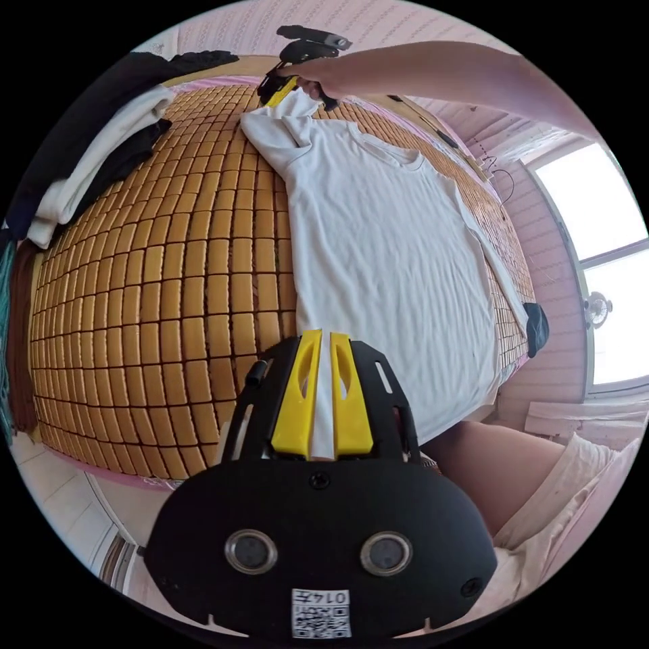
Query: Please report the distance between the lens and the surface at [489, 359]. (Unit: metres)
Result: Looks like 0.368 metres.
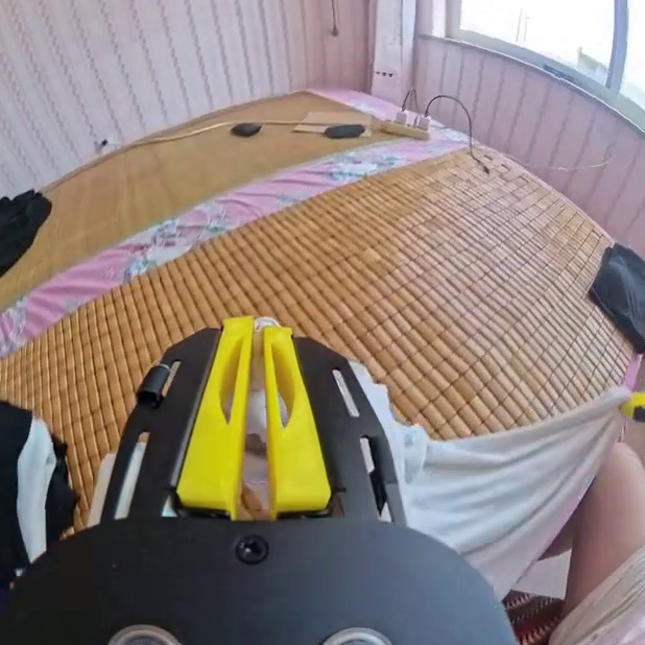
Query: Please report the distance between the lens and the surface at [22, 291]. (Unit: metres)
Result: Looks like 0.585 metres.
